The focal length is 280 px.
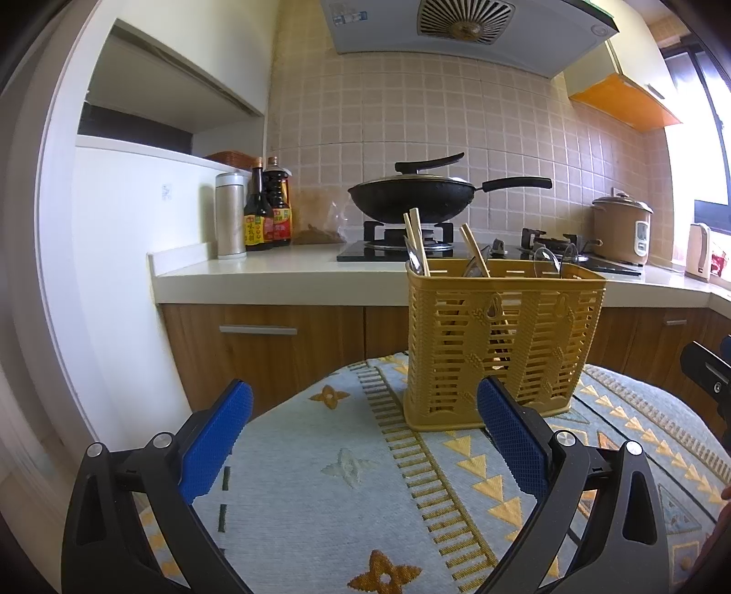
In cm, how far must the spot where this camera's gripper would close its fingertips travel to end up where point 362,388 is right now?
19.0

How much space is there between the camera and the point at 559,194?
2.788ft

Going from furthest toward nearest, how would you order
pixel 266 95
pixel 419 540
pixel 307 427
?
pixel 266 95 → pixel 307 427 → pixel 419 540

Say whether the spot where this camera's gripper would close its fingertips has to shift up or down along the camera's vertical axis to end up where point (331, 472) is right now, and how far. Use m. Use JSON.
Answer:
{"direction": "down", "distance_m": 0.101}

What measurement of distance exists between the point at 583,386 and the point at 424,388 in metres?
0.227

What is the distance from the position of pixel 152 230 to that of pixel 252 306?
0.268 metres

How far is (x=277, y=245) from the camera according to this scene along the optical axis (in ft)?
2.706

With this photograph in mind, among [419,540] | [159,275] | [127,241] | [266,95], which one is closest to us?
[419,540]

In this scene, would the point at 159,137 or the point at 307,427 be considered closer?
the point at 307,427

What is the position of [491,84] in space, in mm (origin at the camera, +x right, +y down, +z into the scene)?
(485, -841, 747)

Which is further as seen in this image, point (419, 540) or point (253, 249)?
point (253, 249)

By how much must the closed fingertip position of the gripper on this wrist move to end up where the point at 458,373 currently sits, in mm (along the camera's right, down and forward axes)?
(78, 23, 89)

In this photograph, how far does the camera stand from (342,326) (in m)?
0.427

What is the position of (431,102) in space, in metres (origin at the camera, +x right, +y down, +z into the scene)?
(0.236, -0.724, 0.799)

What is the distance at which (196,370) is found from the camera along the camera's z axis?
1.583 feet

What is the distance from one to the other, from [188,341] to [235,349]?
11.2 centimetres

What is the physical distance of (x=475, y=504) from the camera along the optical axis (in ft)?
0.511

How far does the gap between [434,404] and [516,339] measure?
0.297 feet

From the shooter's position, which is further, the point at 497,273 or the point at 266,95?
the point at 266,95

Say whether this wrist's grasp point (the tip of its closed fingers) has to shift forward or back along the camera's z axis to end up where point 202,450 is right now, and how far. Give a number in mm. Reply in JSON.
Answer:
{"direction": "back", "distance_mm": 64}

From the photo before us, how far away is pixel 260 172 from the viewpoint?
0.699m

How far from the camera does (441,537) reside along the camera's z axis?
0.134 meters

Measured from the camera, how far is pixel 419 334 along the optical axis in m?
0.213

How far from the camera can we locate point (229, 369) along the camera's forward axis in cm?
47.2

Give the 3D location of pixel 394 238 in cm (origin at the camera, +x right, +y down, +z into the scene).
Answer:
(7.2, -15.9, 66.6)

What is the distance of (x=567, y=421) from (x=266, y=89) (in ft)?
4.033

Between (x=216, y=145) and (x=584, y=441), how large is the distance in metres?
1.279
